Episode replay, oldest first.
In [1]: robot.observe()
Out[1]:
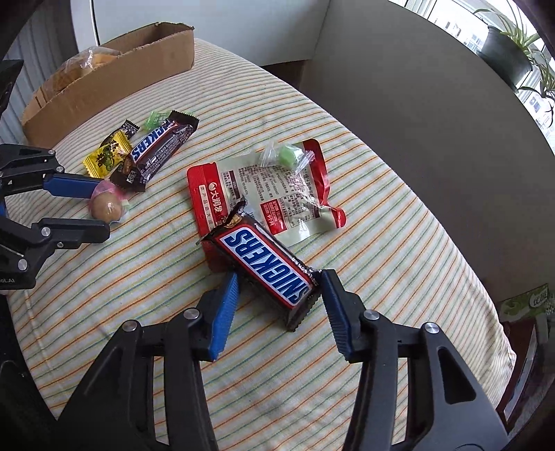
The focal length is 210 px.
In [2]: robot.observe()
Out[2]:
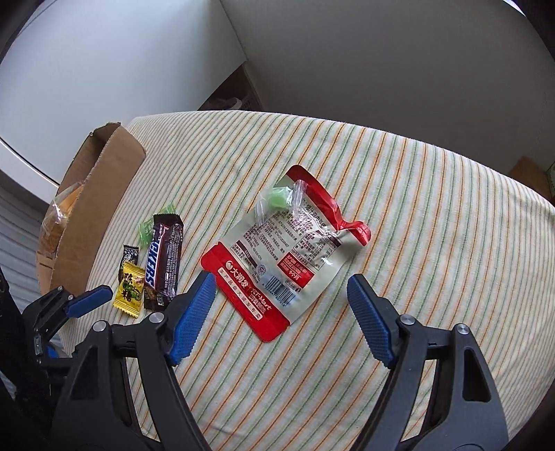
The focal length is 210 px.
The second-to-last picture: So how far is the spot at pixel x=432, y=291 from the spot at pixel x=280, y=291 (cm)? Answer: About 13.4 centimeters.
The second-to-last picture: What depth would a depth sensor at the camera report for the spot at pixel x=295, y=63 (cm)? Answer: Looks like 60.4 centimeters.
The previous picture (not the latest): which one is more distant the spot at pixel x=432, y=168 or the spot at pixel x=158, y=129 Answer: I think the spot at pixel x=432, y=168.
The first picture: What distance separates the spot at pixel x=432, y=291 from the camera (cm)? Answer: Depth: 13.8 centimeters.
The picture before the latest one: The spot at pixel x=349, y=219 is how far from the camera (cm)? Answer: Roughly 15.3 centimeters.
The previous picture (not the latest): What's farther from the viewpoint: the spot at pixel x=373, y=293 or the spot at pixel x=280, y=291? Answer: The farther one is the spot at pixel x=373, y=293.
